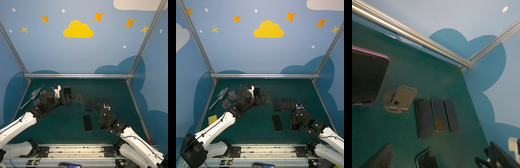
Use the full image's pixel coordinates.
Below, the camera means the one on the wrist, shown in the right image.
How far is the phone stand @ (354, 104) from the end effector fingertips in centimetres? Roughly is fine.
=> 25
Would a 10 centimeters advance of the TCP along its approach vector fall short of the empty grey stand @ (400, 99)?
=> yes
How far must the arm move sideways so the gripper is aligned with the empty grey stand @ (400, 99) in centimetres? Roughly is fine. Positive means right.
=> -11
